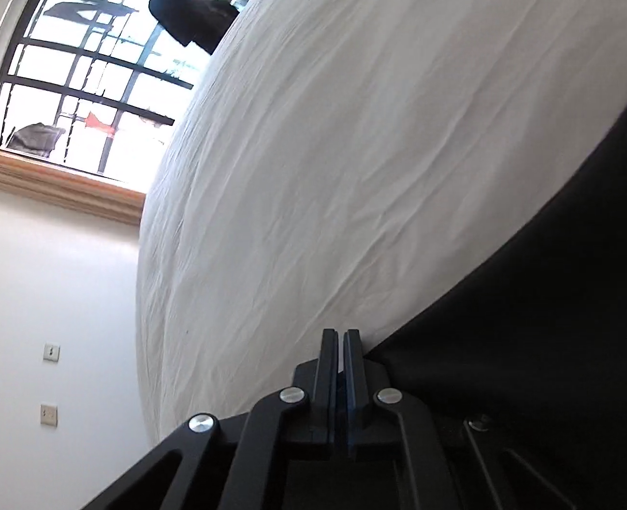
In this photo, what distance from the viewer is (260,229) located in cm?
21.5

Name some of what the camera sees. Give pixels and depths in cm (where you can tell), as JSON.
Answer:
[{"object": "pants", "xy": [581, 311], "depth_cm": 6.0}, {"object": "barred window", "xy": [88, 70]}]

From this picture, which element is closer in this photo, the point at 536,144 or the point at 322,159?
the point at 536,144

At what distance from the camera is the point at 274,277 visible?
188 millimetres

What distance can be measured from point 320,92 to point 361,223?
12.1cm

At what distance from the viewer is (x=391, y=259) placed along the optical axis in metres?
0.121

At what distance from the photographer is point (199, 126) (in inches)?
20.96

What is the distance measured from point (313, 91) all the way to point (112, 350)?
1454 mm

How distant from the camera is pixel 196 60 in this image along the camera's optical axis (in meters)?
1.892

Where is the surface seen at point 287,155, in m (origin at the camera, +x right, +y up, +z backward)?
(-0.020, 0.073, -0.210)

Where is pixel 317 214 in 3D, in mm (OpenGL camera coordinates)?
(2, 23, -165)

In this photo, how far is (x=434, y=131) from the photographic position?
0.375ft

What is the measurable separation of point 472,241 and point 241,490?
101 mm

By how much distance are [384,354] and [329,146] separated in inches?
4.87

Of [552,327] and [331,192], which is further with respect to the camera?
[331,192]

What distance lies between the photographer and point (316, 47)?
225 millimetres

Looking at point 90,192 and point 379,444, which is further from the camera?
point 90,192

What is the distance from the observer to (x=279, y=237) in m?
0.192
